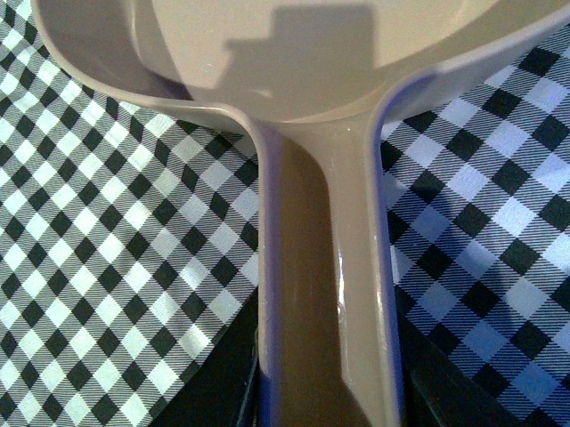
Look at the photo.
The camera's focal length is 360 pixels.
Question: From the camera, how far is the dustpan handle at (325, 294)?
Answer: 8.6cm.

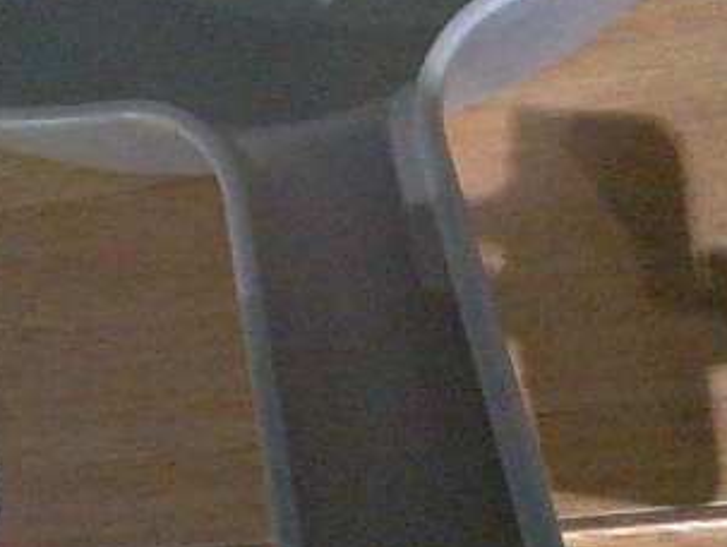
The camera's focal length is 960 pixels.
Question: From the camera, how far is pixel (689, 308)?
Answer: 18.0cm.

